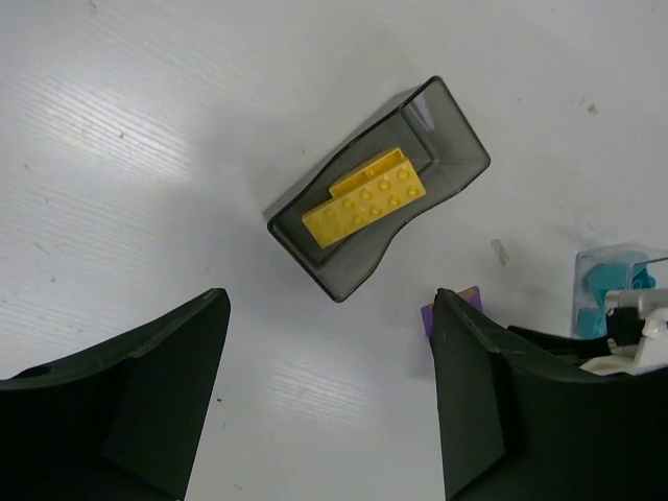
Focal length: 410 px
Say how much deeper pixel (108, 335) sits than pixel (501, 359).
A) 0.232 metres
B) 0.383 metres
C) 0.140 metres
A) 0.232 metres
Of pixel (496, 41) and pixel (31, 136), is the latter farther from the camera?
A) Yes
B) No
B) No
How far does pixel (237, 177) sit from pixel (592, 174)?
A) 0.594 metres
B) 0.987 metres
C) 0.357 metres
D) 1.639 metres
C) 0.357 metres
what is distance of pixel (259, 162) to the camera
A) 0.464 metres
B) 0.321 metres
B) 0.321 metres
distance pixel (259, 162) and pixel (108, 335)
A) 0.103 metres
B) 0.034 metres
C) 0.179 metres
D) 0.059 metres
C) 0.179 metres
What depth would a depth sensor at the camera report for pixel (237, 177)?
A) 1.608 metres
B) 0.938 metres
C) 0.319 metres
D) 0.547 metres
C) 0.319 metres
